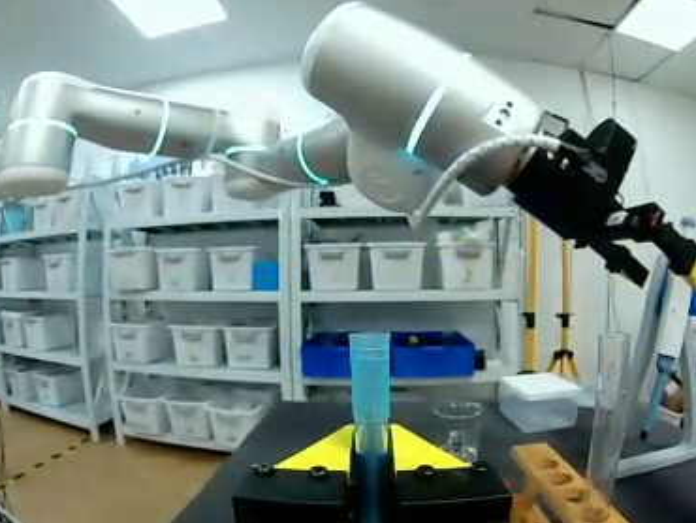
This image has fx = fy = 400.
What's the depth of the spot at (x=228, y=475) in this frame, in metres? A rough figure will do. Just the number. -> 0.44
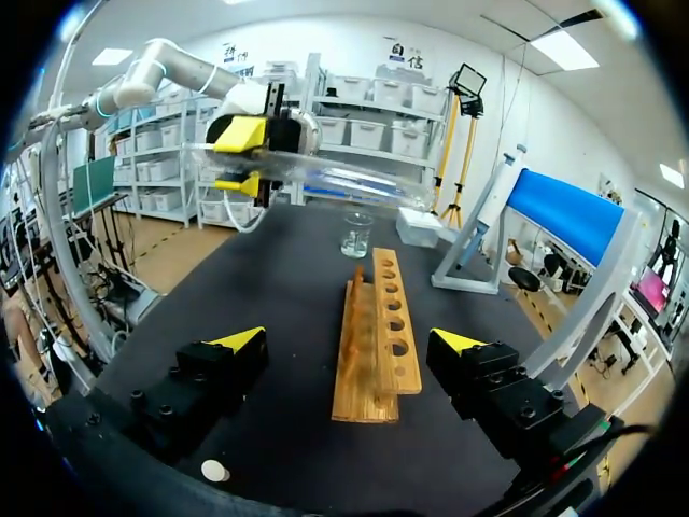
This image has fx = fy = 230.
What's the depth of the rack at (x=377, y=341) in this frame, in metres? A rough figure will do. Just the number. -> 0.19
